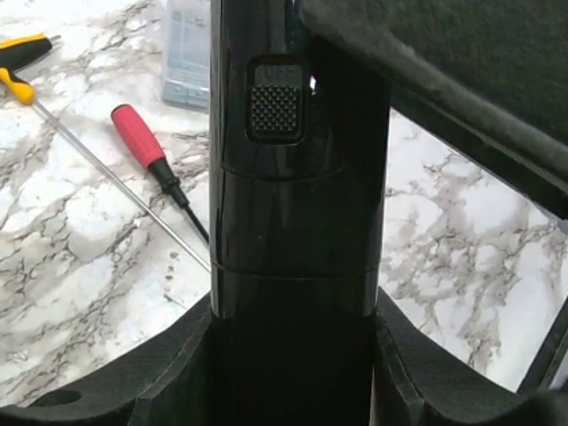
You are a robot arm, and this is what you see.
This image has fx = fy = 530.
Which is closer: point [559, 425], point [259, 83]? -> point [559, 425]
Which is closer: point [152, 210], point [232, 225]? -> point [232, 225]
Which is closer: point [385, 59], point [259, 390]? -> point [385, 59]
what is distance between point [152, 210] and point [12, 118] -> approx. 12.7 cm
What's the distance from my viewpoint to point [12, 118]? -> approx. 42.0 cm
